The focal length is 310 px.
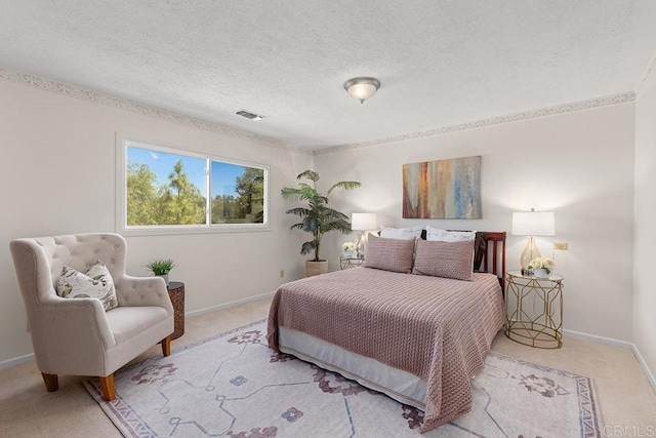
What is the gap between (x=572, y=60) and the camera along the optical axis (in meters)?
2.33

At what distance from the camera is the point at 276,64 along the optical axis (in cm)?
244

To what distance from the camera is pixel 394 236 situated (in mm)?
4016

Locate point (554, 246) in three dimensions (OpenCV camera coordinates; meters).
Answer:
(2.42, 0.30, 3.32)

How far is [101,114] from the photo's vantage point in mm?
3100

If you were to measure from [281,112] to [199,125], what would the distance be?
45.4 inches

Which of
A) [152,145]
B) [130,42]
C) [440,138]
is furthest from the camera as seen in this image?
[440,138]

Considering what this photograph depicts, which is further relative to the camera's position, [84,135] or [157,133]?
[157,133]

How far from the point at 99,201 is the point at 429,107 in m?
3.55

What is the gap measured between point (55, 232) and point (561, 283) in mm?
4875

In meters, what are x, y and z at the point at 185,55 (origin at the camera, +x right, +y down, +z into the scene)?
(-1.07, -1.22, 2.33)

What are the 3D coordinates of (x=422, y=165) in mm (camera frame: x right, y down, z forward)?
(1303, -733, 4266)

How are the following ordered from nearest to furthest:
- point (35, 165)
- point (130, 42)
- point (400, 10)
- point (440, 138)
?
point (400, 10) → point (130, 42) → point (35, 165) → point (440, 138)

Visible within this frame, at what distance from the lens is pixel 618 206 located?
301 cm

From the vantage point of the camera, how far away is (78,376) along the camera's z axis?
2.42 metres

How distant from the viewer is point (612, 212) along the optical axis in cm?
303

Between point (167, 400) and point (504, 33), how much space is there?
3292 mm

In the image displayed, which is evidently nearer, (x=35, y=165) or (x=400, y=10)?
(x=400, y=10)

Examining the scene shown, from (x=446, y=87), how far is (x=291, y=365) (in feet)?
9.23

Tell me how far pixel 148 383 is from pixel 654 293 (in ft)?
12.6

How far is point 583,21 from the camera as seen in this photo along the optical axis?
186 cm

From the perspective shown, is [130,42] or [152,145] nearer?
[130,42]

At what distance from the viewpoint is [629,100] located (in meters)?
2.94
